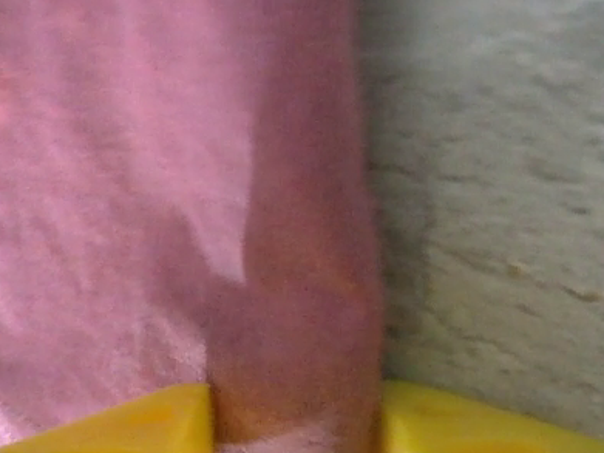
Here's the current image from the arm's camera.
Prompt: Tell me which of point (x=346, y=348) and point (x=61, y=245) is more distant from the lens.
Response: Point (x=61, y=245).

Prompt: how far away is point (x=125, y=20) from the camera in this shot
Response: 7.9 centimetres.

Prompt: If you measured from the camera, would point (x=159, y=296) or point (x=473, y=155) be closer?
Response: Point (x=473, y=155).

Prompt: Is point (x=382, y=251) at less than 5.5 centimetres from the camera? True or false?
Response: False.

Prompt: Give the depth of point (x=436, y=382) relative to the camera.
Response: 8.7 centimetres.

